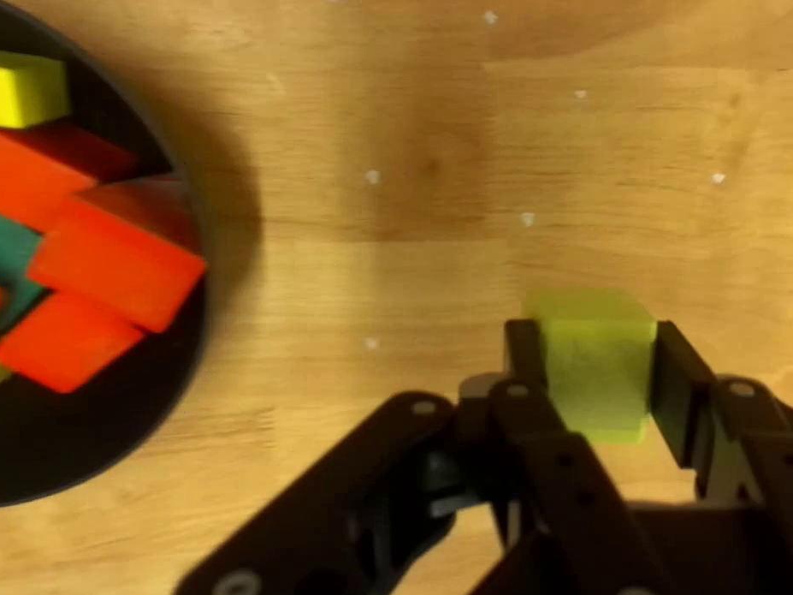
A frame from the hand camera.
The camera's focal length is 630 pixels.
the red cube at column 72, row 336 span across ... 4.0 centimeters.
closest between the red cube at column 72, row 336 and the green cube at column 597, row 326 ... The green cube.
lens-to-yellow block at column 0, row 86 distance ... 19.6 centimeters.
